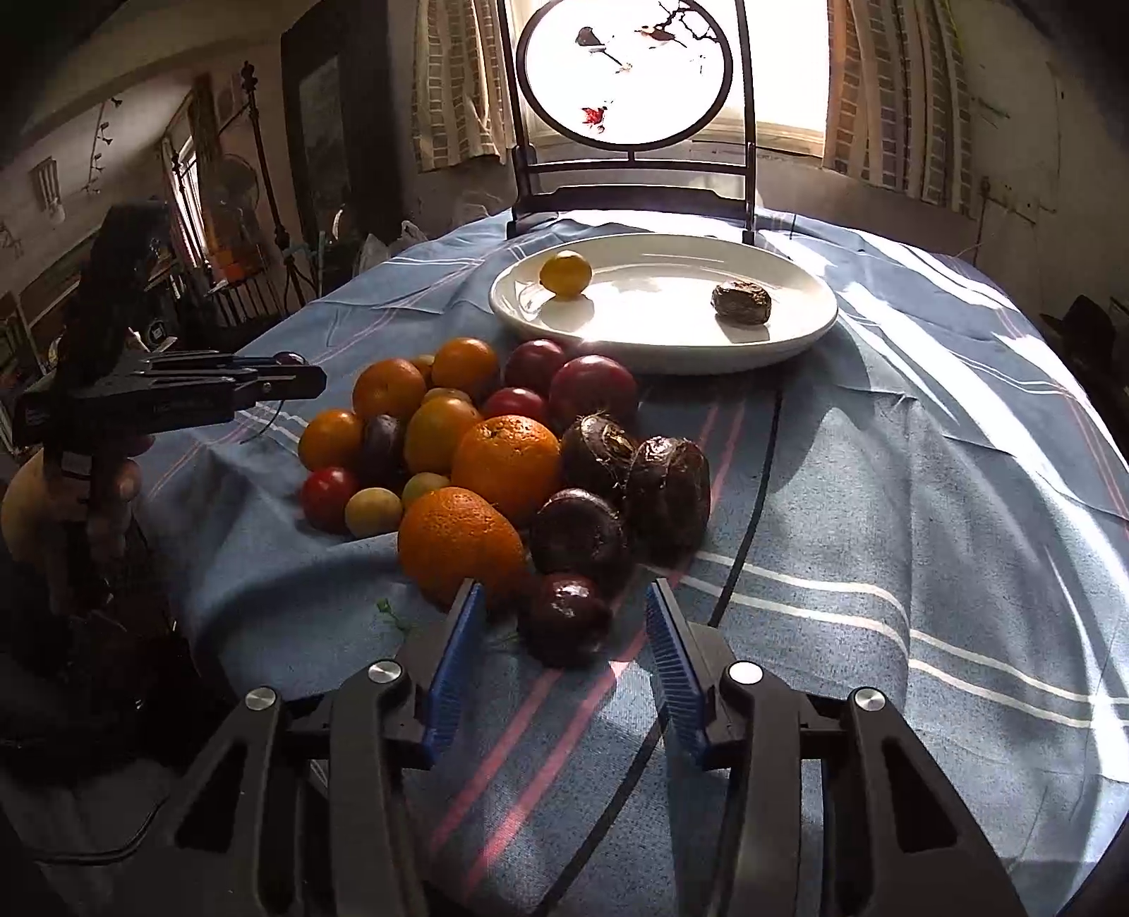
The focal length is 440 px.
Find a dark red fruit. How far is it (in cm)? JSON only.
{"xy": [327, 488], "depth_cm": 17.1}
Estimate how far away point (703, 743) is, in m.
0.063
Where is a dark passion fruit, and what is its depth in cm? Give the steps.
Position in the image: (578, 533)
Edges: (533, 520), (629, 555)
Size in pixels = sqrt((629 - 533)^2 + (555 - 520)^2) = 102 px
Actual size: about 3.5 cm
Depth = focal length * actual size / size in pixels = 440 * 3.5 / 102 = 15.1 cm
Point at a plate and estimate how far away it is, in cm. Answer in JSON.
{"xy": [644, 310], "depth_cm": 30.8}
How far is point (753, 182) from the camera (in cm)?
44.3
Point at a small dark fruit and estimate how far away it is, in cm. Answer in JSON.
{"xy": [668, 479], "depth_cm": 14.0}
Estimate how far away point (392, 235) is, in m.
1.347
